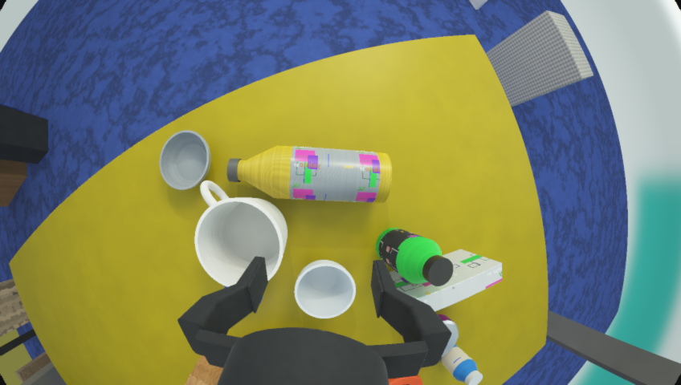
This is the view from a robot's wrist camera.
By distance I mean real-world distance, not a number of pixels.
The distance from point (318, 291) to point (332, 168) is 18.2 cm.
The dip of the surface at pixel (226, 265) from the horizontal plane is 89°.
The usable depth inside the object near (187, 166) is 2.9 cm.
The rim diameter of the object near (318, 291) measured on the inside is 7.0 cm.
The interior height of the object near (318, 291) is 5.4 cm.
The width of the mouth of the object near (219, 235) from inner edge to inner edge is 9.1 cm.
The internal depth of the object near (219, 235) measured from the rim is 8.9 cm.
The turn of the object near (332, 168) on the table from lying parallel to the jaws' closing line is 2°.
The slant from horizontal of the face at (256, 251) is 0°.
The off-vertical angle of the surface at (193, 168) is 90°.
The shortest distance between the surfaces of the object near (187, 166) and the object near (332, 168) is 3.2 cm.
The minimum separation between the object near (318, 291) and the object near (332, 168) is 7.6 cm.
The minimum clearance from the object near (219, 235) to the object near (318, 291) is 3.0 cm.
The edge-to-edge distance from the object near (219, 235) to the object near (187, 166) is 1.6 cm.
